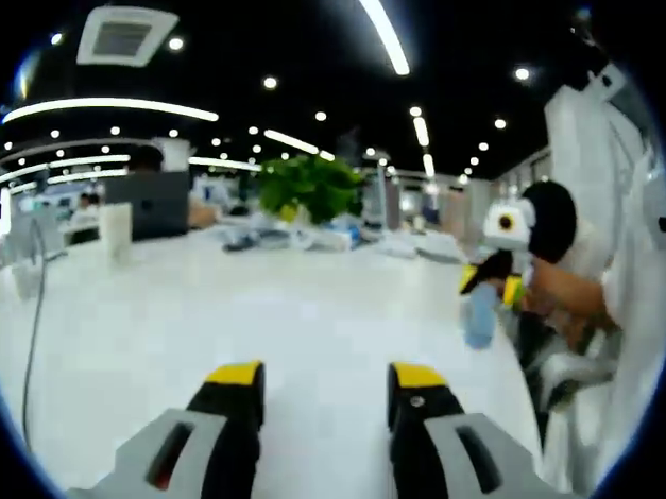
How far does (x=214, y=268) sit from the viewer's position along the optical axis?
37.5 cm

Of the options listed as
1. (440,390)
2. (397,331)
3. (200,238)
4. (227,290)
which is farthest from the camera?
(200,238)

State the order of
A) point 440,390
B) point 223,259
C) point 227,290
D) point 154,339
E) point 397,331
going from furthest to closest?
point 223,259, point 227,290, point 397,331, point 154,339, point 440,390

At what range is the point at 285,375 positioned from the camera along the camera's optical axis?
0.145 meters

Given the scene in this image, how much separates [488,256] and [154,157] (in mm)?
1283

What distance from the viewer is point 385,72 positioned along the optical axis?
2.430 m

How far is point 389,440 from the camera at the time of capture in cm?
9.1

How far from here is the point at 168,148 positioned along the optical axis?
13.406ft

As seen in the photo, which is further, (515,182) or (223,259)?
(515,182)

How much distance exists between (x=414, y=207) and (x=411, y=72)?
13.957ft

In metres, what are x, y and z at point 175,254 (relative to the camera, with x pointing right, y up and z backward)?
(-0.371, -0.007, -0.441)

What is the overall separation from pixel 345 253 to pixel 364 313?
320 mm

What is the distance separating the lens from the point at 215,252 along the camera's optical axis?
1.602 feet

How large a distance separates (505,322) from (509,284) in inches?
2.61

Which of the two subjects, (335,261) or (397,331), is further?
(335,261)

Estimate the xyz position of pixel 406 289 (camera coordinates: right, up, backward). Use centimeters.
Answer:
(11.6, -6.2, -34.0)

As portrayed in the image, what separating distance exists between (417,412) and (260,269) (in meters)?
0.369

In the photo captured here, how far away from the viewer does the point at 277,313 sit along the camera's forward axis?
0.239m

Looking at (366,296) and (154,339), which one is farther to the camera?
(366,296)

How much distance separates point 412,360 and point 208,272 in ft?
1.122

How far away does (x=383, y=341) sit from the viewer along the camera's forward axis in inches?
7.83

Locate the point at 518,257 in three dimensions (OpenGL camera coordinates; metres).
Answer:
(0.273, -0.008, -0.249)

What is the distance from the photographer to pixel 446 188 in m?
5.600
